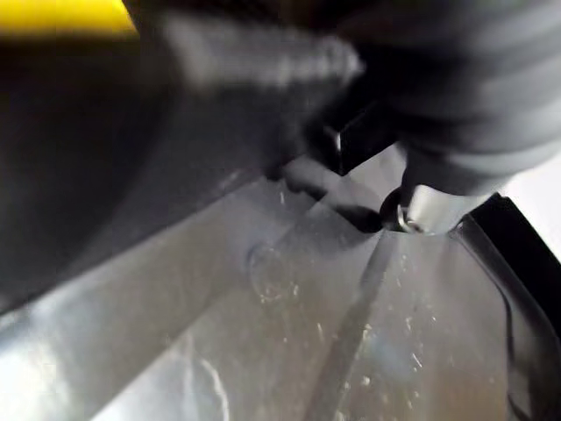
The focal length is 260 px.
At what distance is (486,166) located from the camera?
0.062 m

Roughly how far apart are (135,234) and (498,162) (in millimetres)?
90

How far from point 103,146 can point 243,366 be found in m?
0.064

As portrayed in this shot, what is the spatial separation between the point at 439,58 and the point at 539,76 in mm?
23

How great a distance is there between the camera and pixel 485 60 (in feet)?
0.223

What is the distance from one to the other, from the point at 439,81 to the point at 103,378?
101mm

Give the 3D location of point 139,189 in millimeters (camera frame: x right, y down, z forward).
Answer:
(-41, -8, 73)

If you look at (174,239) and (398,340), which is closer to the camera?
(174,239)

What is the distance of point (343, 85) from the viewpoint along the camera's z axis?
0.076 meters

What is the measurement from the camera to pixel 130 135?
6.1cm

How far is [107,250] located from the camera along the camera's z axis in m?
0.063

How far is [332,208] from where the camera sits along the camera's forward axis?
0.113 metres

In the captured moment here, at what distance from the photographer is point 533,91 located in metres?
0.060

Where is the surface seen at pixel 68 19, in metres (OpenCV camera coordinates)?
(-0.038, -0.034, 0.045)

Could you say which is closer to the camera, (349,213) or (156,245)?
(156,245)

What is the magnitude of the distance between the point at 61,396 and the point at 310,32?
0.303 ft

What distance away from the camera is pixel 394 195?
104 mm

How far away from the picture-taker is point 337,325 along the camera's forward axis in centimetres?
9.6

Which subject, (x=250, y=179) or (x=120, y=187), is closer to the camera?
(x=120, y=187)

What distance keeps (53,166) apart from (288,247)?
7.1 centimetres

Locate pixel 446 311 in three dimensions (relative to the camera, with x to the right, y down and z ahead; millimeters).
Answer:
(80, 47, 134)
